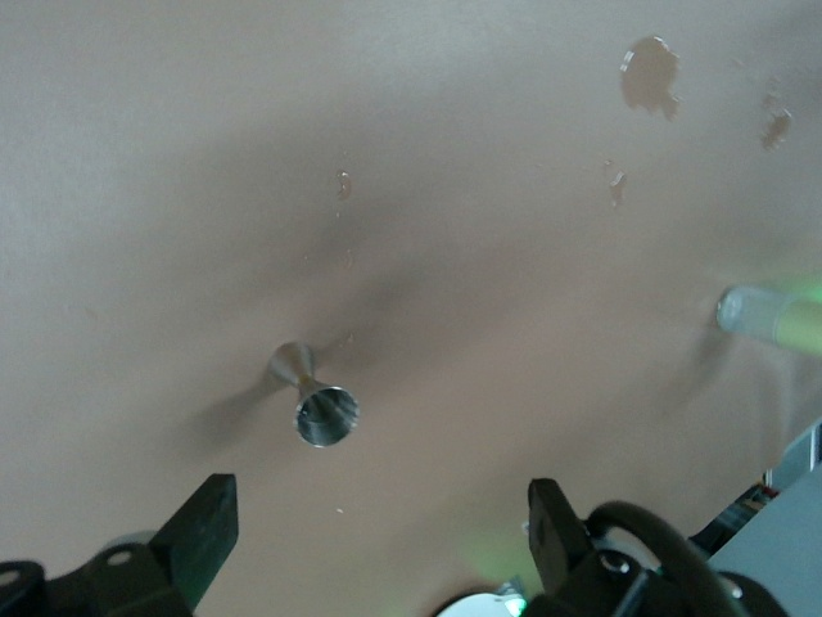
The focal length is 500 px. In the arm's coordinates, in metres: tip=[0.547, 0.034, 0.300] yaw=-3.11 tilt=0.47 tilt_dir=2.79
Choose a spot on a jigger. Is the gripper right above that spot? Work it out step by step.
Jigger: pixel (315, 401)
Where the gripper would land: (251, 306)
Error right in the image ≈ 0.026 m
Error up in the image ≈ -0.053 m
Image right, in the arm's axes = (cos(yaw), sin(yaw)) = (cos(-3.11), sin(-3.11)) = (-1.000, -0.032)
Image up, in the arm's axes = (-sin(yaw), cos(yaw)) = (0.032, -1.000)
Move = error right × image right + error up × image up = 0.026 × (-1.000, -0.032) + (-0.053) × (0.032, -1.000) = (-0.028, 0.052) m
Target = tip + move = (0.547, 0.034) + (-0.028, 0.052) = (0.519, 0.086) m
Distance to move = √((-0.028)² + 0.052²) = 0.059 m
Lined up (within 0.02 m)? 0.059 ≥ 0.02, so no
